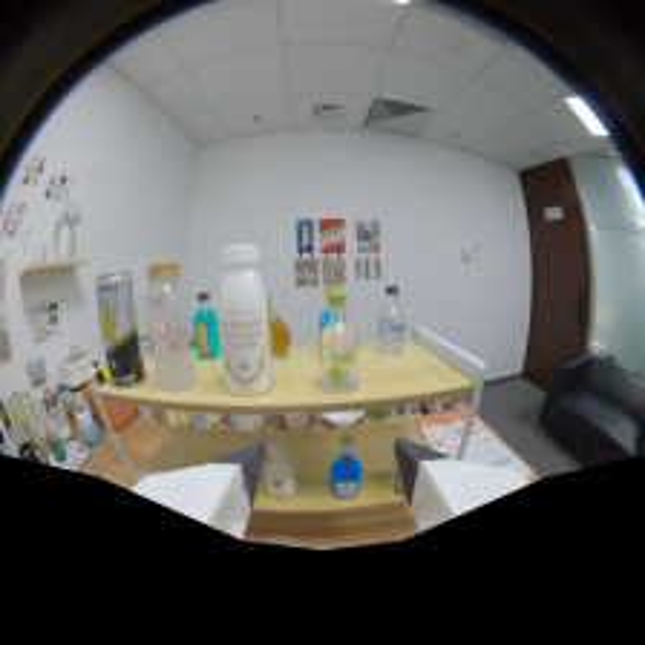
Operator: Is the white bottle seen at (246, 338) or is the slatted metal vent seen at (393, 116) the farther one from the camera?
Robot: the slatted metal vent
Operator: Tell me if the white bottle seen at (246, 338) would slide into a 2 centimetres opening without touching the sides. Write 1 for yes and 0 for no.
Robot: 0
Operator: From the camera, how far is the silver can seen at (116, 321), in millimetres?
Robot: about 222 millimetres
